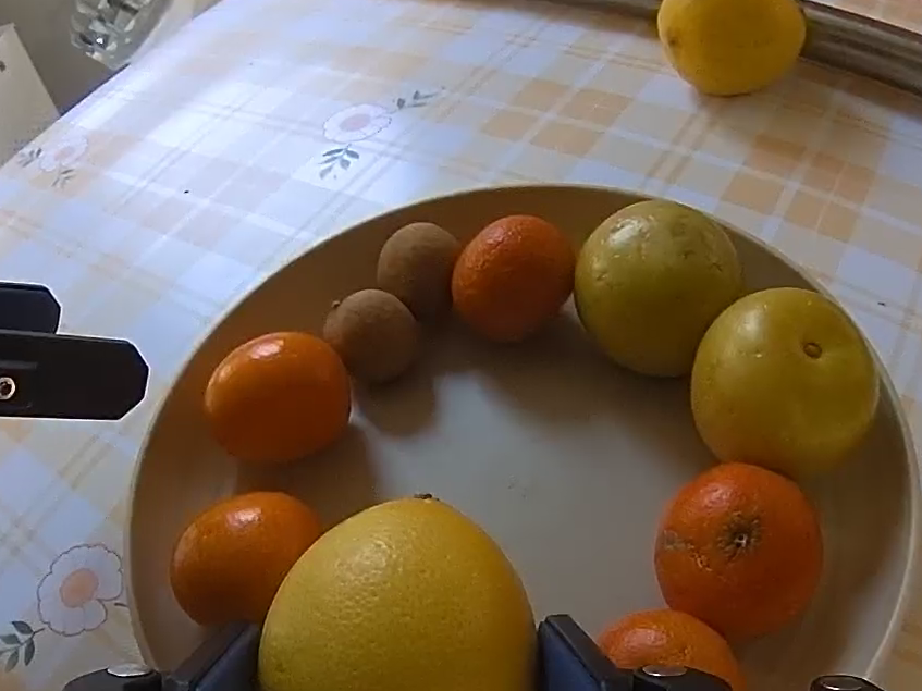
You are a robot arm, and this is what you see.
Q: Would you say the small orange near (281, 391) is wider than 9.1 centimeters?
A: no
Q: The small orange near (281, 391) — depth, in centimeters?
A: 21 centimeters
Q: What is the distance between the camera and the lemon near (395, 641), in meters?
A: 0.11 meters
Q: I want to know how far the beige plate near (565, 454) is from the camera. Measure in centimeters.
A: 21 centimeters
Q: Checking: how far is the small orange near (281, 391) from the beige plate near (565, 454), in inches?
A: 3 inches
